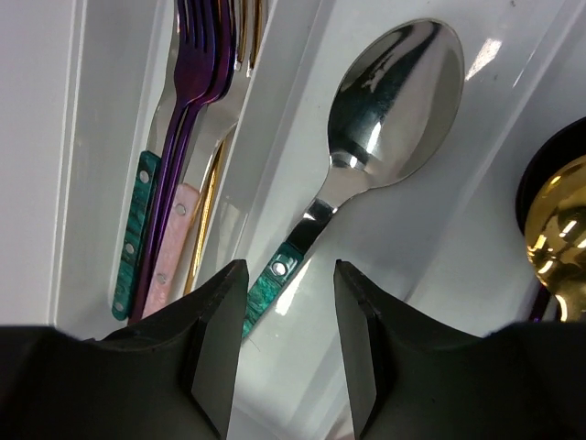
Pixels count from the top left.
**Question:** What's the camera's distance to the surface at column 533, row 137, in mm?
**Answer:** Approximately 120 millimeters.

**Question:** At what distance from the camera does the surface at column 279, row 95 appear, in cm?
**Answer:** Roughly 14.9 centimeters.

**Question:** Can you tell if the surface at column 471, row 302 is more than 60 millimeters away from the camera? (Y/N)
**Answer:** Y

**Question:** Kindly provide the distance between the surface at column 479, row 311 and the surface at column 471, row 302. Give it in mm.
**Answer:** About 4 millimeters.

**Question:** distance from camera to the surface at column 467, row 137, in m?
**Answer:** Depth: 0.128 meters.

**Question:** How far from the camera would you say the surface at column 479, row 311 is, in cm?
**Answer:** It's about 14.1 centimeters away.

